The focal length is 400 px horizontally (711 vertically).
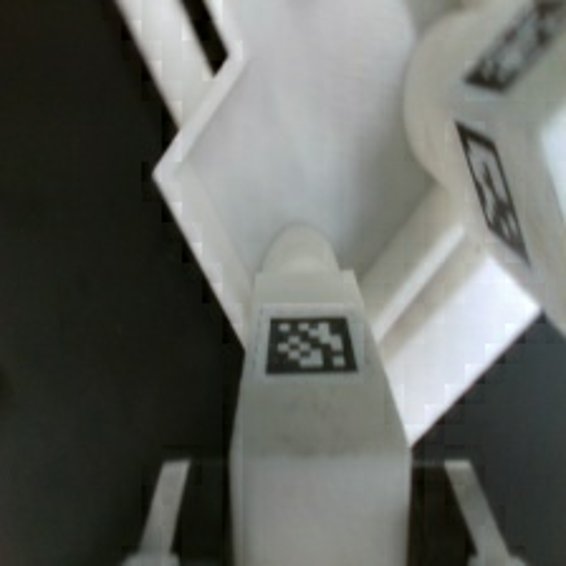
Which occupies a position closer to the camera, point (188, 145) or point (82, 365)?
point (188, 145)

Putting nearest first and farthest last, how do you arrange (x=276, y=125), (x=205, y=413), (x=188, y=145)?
(x=188, y=145)
(x=276, y=125)
(x=205, y=413)

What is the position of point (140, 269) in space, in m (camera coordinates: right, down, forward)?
(-0.058, -0.002, 0.158)

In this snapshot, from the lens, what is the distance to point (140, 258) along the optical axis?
0.158 m

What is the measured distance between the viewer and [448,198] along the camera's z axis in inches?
5.80

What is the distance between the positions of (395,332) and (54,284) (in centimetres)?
13.2

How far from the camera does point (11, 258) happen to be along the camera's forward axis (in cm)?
15.6

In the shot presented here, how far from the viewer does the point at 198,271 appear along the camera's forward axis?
0.523ft

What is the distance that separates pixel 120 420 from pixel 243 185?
0.078 meters

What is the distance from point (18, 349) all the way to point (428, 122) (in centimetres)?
16.4

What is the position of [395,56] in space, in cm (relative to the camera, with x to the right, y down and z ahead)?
(3.9, -4.5, 14.6)

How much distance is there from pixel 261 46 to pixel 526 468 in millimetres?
156

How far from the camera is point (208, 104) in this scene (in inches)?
4.96

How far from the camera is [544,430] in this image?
0.178 metres

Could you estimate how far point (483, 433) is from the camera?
0.582ft

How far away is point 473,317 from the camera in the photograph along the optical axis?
5.29 inches

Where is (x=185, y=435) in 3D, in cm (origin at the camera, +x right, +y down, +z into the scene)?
(-4.4, 3.8, 17.2)

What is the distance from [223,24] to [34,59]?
0.072 meters

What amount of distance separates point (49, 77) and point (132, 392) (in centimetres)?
7.5

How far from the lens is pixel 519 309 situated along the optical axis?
0.134m

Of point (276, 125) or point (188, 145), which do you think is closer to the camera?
point (188, 145)

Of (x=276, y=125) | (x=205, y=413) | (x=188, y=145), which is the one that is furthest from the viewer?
(x=205, y=413)

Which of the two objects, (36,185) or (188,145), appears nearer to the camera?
(188,145)
